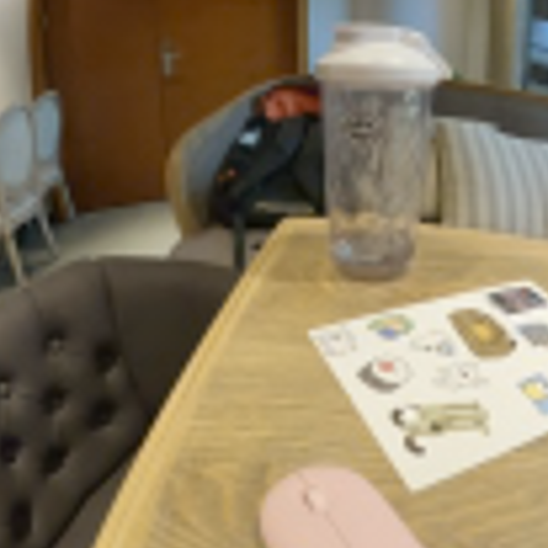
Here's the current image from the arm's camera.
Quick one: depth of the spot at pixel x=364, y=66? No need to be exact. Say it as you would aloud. thirty centimetres
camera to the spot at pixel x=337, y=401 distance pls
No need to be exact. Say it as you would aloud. twenty-seven centimetres
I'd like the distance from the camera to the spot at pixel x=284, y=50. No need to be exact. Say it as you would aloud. two hundred sixty-nine centimetres
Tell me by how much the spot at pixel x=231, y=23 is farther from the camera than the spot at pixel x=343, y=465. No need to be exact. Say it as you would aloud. two hundred forty-two centimetres
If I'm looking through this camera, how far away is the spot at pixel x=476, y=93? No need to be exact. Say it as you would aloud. one hundred twenty-seven centimetres
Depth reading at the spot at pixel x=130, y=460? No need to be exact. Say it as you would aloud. sixty centimetres
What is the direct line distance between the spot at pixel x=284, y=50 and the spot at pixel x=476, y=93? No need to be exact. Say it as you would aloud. one hundred seventy-five centimetres
